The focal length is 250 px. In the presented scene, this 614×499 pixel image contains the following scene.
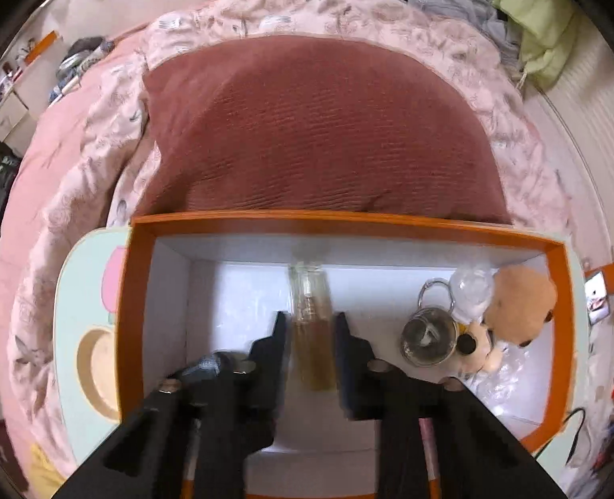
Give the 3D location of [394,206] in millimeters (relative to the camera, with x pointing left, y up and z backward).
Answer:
(-49, 24, -129)

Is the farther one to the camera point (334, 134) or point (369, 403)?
point (334, 134)

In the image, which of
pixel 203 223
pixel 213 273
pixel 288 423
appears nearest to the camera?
pixel 203 223

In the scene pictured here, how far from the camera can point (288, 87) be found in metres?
0.128

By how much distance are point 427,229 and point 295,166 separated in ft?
0.250

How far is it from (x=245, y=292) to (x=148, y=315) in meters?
0.062

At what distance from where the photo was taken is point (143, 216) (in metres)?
0.096

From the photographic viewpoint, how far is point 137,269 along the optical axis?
3.73 inches

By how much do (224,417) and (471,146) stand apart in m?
0.192

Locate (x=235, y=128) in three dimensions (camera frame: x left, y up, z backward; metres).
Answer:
(0.042, 0.072, -0.130)

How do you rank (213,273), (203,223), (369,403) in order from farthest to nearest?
1. (213,273)
2. (203,223)
3. (369,403)

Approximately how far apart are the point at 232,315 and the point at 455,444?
0.133m

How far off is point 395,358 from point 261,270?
98 millimetres

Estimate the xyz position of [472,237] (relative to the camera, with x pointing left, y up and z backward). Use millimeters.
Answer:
(-78, 6, -97)

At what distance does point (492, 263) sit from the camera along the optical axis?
0.126 m

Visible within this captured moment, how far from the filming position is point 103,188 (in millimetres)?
261

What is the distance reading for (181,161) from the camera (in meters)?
0.132

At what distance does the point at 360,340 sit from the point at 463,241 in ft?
0.223

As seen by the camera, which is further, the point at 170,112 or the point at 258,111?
the point at 170,112

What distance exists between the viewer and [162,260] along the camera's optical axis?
0.115 meters

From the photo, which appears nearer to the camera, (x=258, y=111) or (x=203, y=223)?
(x=203, y=223)

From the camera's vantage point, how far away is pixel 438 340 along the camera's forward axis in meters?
0.124

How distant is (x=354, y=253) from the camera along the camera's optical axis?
125mm
